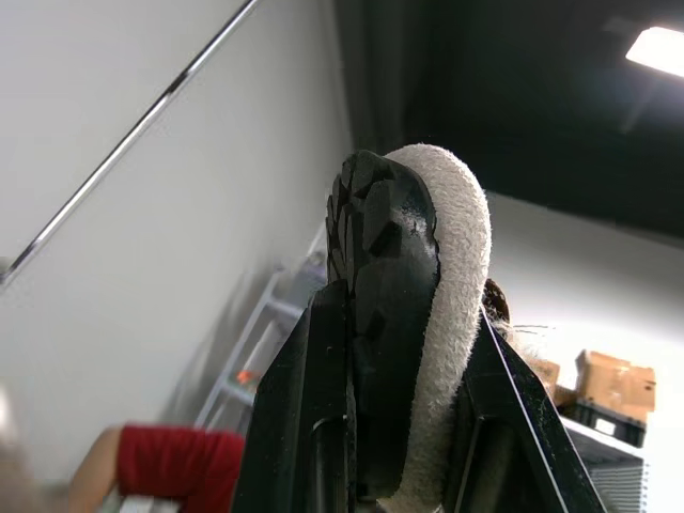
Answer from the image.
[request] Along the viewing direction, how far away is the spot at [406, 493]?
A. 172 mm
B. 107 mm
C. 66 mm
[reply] C.
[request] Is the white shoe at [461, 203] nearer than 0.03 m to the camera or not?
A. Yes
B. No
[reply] B.
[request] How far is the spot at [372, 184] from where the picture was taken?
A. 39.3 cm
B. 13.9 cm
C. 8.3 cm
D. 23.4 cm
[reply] C.
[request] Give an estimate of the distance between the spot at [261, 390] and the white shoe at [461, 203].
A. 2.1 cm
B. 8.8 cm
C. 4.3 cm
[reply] C.
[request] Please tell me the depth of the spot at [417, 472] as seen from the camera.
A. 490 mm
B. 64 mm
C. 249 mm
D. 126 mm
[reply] B.
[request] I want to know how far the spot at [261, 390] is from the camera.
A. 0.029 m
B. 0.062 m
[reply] B.
